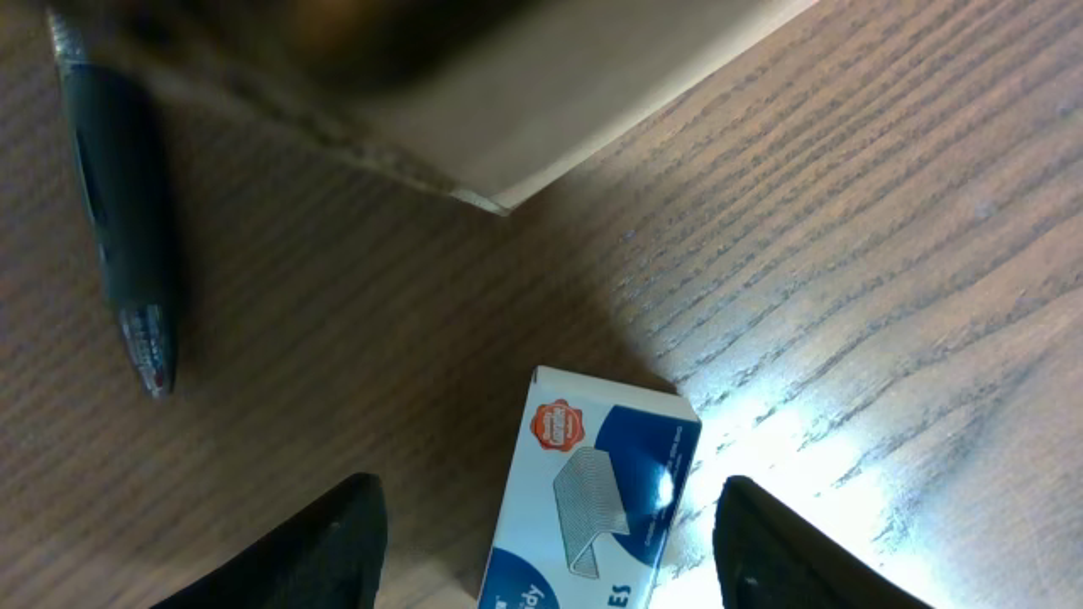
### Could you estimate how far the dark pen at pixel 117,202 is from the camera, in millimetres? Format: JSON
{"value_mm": 93}

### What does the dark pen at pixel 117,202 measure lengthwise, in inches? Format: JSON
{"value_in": 2.3}

